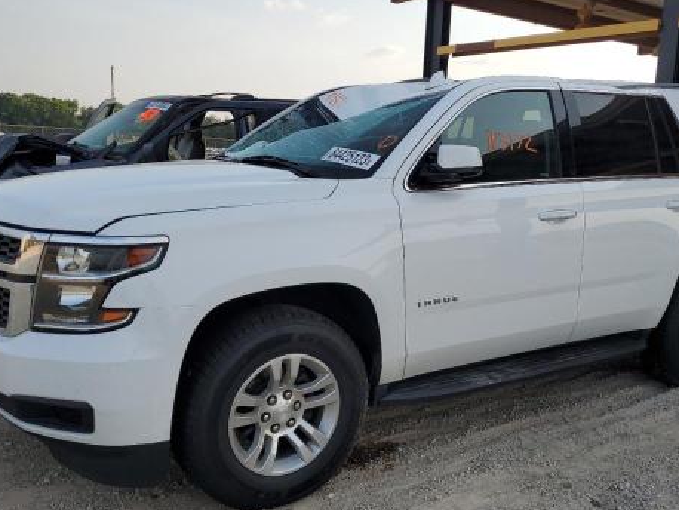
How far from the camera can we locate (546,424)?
4.13m

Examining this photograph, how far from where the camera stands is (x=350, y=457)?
3.69 metres

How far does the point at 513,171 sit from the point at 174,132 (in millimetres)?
4021

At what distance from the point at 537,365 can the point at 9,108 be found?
256ft

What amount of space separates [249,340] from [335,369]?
437 millimetres

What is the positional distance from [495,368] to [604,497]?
0.83m

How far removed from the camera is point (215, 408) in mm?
2890

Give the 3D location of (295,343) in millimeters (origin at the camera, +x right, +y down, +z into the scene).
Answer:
(-179, 365, 3047)

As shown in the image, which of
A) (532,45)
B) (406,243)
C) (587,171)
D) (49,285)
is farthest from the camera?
(532,45)

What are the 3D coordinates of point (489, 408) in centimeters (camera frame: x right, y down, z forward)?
(91, 93, 438)

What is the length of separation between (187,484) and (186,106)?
4538 millimetres

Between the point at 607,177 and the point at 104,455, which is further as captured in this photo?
the point at 607,177

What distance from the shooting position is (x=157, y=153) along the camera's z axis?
268 inches

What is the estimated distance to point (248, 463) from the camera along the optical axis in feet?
10.00

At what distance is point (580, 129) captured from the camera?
407 centimetres

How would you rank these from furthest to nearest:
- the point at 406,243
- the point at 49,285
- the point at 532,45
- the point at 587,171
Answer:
the point at 532,45 → the point at 587,171 → the point at 406,243 → the point at 49,285

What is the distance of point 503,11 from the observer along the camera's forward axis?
1244cm

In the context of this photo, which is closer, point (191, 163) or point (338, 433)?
point (338, 433)

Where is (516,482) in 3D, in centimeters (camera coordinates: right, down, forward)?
(84, 108, 341)

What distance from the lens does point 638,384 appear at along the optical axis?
4.83m

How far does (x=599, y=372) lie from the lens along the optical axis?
5.11 metres

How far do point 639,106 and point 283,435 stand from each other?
2945mm
